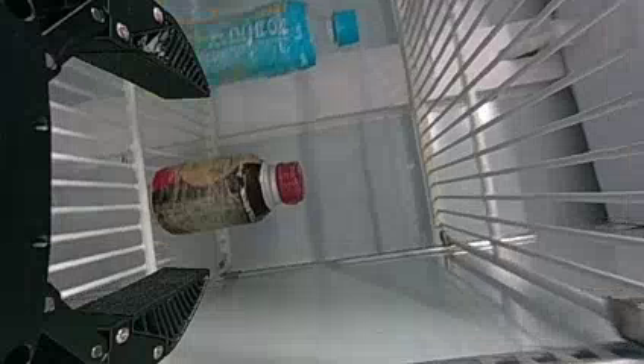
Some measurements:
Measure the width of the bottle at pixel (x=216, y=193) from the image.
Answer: Somewhere near 2.3 inches.
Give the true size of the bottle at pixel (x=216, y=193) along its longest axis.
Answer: It's about 5.2 inches long.
